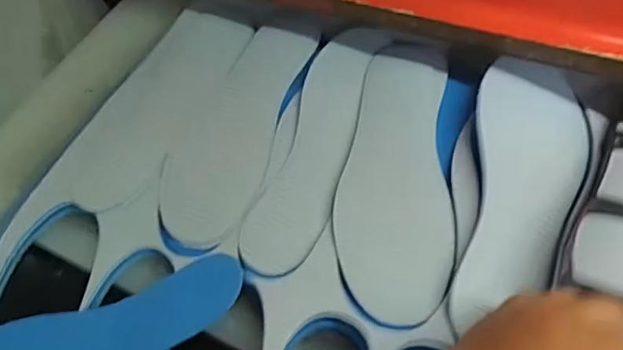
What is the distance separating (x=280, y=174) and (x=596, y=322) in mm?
269

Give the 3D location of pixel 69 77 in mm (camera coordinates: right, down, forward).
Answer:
(-274, -111, 587)

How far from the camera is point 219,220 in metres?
0.492

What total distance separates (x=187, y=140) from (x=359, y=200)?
17.4cm

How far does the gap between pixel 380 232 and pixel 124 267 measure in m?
0.218

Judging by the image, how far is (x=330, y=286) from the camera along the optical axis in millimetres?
400

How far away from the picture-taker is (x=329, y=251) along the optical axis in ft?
1.372

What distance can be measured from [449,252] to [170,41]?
322 millimetres

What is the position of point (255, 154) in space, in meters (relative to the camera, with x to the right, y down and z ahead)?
(-0.057, -0.021, 0.529)

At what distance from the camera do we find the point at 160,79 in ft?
1.577

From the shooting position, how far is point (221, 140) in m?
0.510

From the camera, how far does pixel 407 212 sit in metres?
0.433

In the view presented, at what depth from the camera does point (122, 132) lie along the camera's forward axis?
47.9cm

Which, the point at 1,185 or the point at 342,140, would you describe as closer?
the point at 342,140

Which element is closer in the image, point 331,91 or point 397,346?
point 397,346

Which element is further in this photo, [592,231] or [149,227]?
[149,227]

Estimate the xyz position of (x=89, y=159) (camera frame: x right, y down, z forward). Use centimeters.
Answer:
(-20.6, -1.4, 48.3)

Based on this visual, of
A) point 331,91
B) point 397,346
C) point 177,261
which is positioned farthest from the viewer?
point 331,91

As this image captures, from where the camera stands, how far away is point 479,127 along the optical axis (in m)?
0.433

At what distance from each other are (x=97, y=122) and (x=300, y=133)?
19.5 centimetres

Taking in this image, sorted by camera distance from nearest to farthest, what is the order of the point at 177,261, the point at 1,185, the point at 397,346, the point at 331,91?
the point at 397,346 < the point at 177,261 < the point at 331,91 < the point at 1,185

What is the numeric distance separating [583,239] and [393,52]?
252 mm

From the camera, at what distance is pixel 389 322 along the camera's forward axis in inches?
15.04
